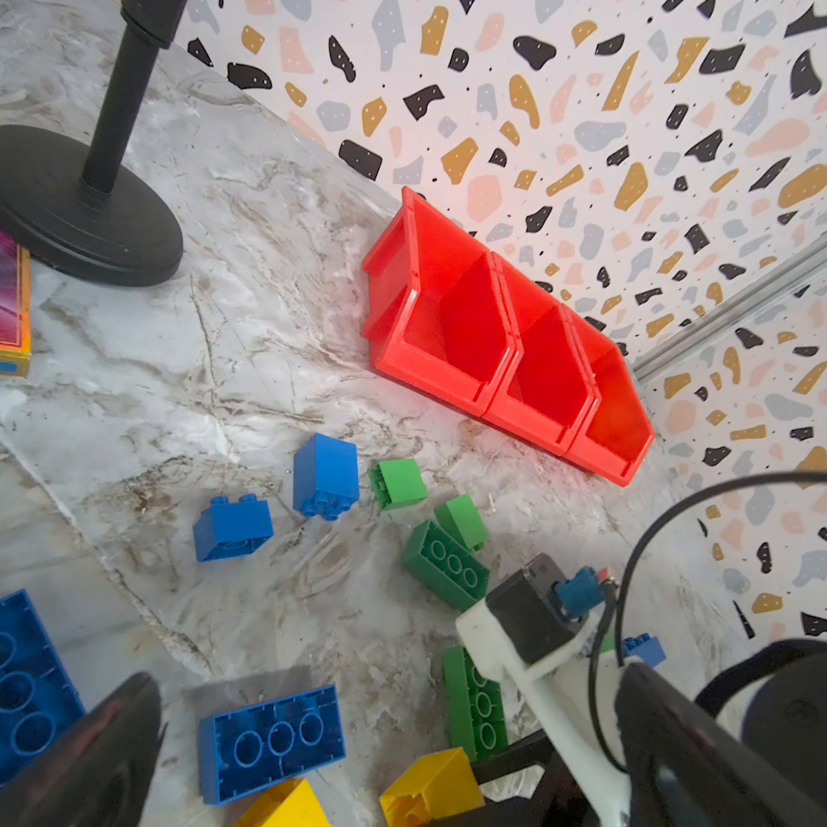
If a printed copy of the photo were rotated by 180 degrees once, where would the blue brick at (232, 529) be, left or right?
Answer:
right
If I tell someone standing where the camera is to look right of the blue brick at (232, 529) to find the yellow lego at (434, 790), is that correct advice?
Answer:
yes
